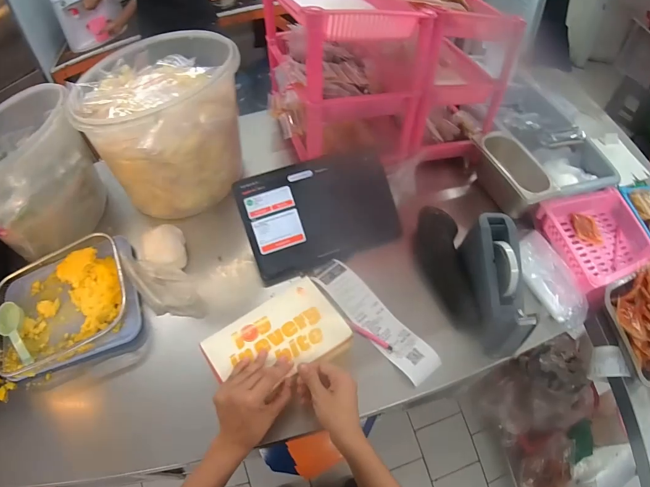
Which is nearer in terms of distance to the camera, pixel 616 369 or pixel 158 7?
pixel 616 369

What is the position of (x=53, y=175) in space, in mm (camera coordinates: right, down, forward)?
(-473, -142, 545)

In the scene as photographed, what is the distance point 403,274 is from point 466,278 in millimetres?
109

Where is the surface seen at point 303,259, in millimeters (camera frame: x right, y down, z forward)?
(-35, 26, 617)

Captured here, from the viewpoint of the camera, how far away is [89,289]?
21.51 inches

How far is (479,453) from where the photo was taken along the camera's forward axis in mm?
1069

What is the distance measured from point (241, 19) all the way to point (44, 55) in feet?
2.76

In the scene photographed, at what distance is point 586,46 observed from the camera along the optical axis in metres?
2.25

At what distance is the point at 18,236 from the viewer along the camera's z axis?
1.669 feet

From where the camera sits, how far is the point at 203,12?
1142 mm

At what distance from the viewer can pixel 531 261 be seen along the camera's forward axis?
23.66 inches

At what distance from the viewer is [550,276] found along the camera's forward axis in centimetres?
58.4

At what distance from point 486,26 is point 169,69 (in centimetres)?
54.9

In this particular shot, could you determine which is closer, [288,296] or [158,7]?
[288,296]

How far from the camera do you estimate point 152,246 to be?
0.59 meters

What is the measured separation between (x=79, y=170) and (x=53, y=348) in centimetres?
31.8

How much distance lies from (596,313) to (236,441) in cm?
64.4

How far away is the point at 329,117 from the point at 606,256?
622 millimetres

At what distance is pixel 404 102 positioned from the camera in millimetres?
585

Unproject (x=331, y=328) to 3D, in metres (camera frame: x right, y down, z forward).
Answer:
(0.008, 0.109, 0.482)
